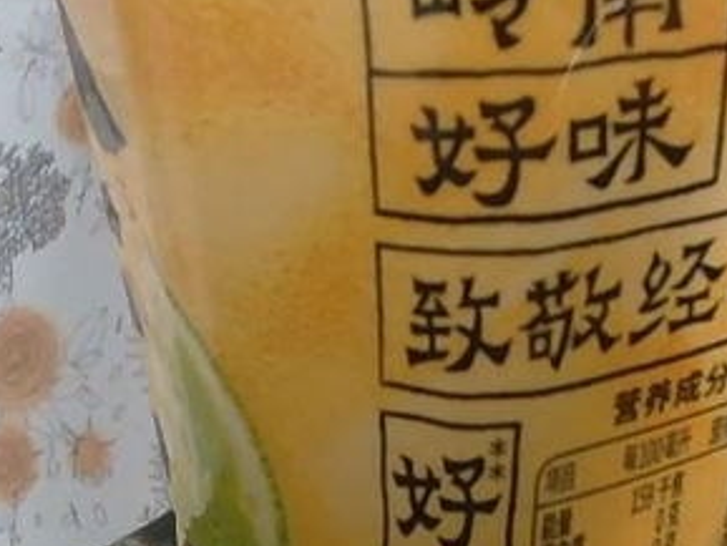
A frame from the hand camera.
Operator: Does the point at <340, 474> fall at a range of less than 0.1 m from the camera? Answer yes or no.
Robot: yes
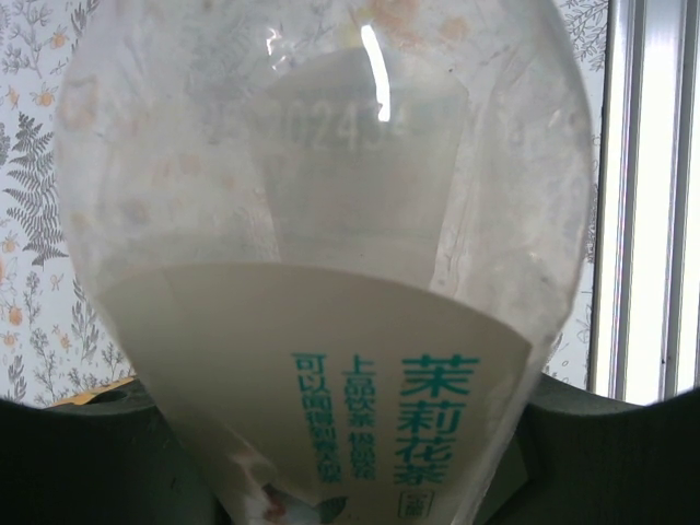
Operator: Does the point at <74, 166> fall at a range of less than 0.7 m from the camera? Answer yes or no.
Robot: yes
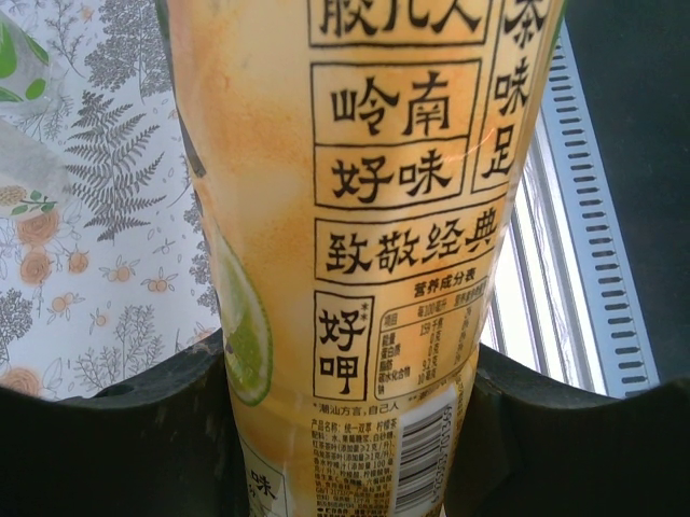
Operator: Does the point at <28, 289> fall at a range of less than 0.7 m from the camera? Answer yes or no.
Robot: yes
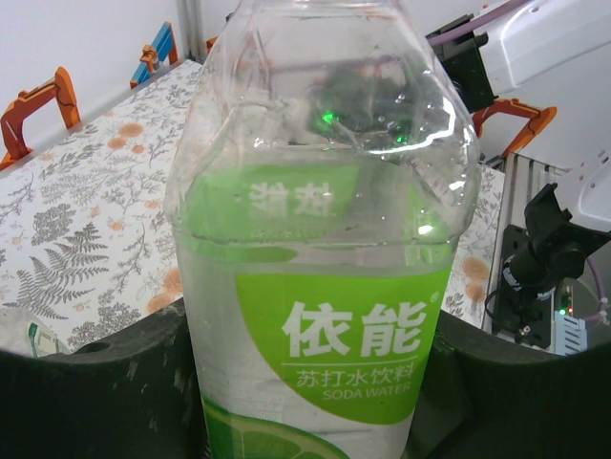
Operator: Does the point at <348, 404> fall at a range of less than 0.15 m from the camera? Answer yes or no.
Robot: yes
